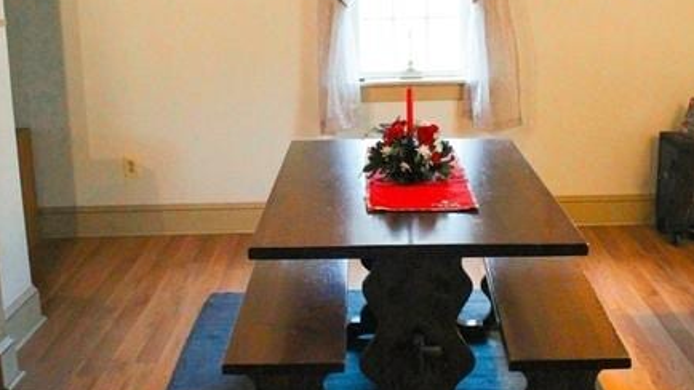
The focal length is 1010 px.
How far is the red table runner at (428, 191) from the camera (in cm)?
334.2
